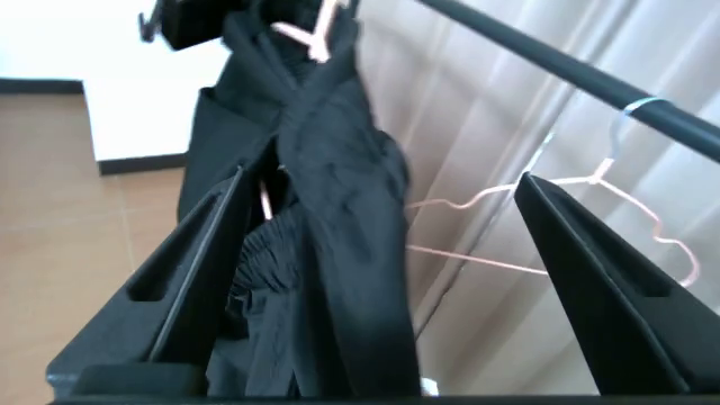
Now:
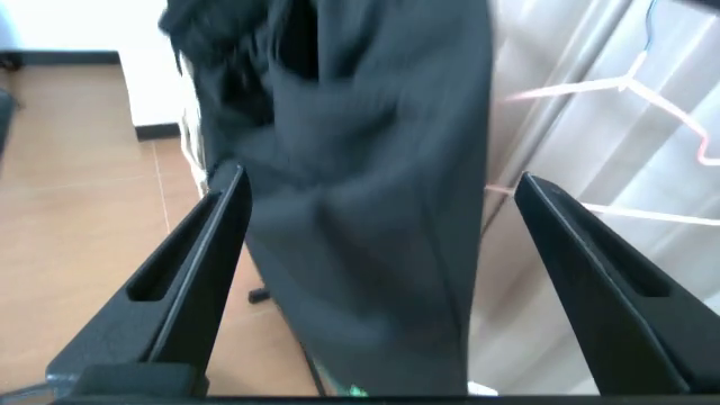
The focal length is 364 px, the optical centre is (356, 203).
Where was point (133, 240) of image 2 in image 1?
[94, 284]
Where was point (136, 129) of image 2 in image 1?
[99, 164]
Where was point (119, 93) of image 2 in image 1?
[82, 125]
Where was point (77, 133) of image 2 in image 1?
[33, 167]
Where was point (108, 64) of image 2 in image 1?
[71, 94]
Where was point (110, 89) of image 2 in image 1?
[72, 120]
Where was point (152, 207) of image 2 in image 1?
[116, 248]
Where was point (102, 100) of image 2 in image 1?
[63, 132]
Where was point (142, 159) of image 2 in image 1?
[105, 195]
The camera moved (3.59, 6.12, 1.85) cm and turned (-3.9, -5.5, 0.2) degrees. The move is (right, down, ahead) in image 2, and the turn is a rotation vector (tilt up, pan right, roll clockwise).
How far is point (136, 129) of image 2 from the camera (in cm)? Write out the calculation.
In image 1: (99, 164)
Lens distortion: small
With the camera's turn undone = (99, 164) rotated by (3.9, 5.5, -0.2) degrees = (146, 143)
Shift in y = 143 - 129 = 14 px
Pixels from centre = 143 - 203 = -60 px
Depth = (focal length * move down - pixels from centre * move ahead) / shift = (364 * 6.12 - (-60) * 1.85) / 14 = (2227.68 - (-111)) / 14 = 2338.68 / 14 = 167.0 cm
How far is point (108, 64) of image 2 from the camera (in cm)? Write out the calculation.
In image 1: (71, 94)
Lens distortion: small
With the camera's turn undone = (71, 94) rotated by (3.9, 5.5, -0.2) degrees = (118, 76)
Shift in y = 76 - 64 = 12 px
Pixels from centre = 76 - 203 = -127 px
Depth = (focal length * move down - pixels from centre * move ahead) / shift = (364 * 6.12 - (-127) * 1.85) / 12 = (2227.68 - (-234.95)) / 12 = 2462.63 / 12 = 205.2 cm
